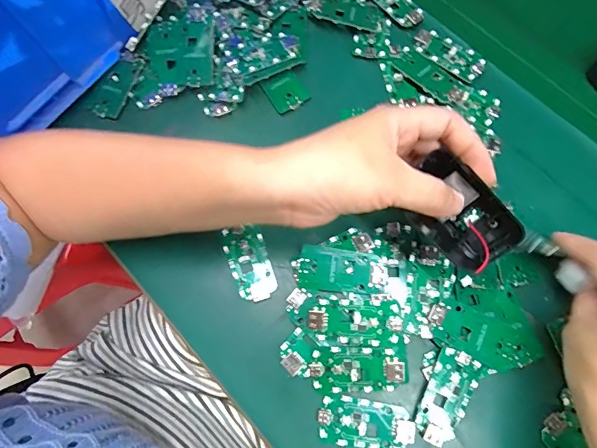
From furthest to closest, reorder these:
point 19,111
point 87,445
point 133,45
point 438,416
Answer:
point 133,45, point 19,111, point 438,416, point 87,445

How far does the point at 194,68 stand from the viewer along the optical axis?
1.066 ft

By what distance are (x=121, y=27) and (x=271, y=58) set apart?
0.135 metres

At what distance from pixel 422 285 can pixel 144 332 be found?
0.283 m

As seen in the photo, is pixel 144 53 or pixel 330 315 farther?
pixel 144 53

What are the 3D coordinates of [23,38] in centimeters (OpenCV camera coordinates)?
(-19.8, -13.3, 27.5)

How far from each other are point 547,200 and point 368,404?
21.0cm

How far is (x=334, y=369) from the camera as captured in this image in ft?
0.887

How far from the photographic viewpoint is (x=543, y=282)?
288 millimetres

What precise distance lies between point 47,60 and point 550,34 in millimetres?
894

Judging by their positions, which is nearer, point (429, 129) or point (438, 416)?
point (429, 129)

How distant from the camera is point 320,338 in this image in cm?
27.3

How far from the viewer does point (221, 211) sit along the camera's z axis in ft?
0.708

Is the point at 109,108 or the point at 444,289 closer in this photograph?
the point at 444,289

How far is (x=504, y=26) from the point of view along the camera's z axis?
0.778 m

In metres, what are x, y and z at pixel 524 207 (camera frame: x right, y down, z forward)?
(0.179, -0.013, 0.302)

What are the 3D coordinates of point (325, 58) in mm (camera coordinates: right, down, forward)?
(25, -148, 343)

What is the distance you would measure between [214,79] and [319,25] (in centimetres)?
11.1

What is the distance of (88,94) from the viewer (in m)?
0.331

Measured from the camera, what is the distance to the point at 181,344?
0.364 metres

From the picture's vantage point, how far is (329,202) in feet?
0.630

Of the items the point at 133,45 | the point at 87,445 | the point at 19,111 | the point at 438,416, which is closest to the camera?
the point at 87,445

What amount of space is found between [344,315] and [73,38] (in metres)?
0.303
